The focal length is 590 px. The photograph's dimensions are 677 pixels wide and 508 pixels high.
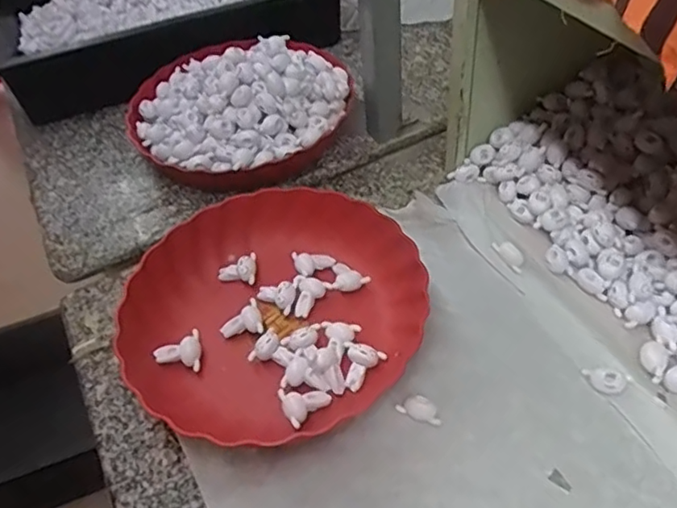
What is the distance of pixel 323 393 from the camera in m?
0.45

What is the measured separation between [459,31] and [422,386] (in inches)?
11.29

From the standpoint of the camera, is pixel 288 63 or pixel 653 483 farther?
pixel 288 63

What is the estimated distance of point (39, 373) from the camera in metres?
1.36

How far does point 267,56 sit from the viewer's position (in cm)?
62.6

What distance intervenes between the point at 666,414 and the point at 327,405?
24.5 cm

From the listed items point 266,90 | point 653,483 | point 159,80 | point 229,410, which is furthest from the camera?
point 159,80

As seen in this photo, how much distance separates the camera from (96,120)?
74.0 cm

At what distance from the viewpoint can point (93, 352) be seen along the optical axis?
509mm

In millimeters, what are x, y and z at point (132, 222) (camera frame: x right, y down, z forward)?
(-212, -32, 601)

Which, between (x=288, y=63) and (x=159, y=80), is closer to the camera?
(x=288, y=63)

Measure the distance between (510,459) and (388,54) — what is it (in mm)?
384

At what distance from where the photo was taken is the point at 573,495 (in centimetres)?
39.2

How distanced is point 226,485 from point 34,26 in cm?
74.7

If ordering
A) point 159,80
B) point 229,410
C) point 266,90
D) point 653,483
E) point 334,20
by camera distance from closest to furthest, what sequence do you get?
1. point 653,483
2. point 229,410
3. point 266,90
4. point 159,80
5. point 334,20

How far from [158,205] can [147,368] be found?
214 mm

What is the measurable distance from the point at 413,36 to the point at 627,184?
1.292 feet

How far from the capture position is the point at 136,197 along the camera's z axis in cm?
62.9

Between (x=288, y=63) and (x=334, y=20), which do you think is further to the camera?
(x=334, y=20)

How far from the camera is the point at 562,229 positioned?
50.4 centimetres

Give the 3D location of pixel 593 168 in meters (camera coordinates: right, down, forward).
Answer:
(0.224, -0.075, 0.517)

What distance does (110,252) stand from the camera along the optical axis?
577mm

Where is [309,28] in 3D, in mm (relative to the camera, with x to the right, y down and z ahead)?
(-39, -295, 769)
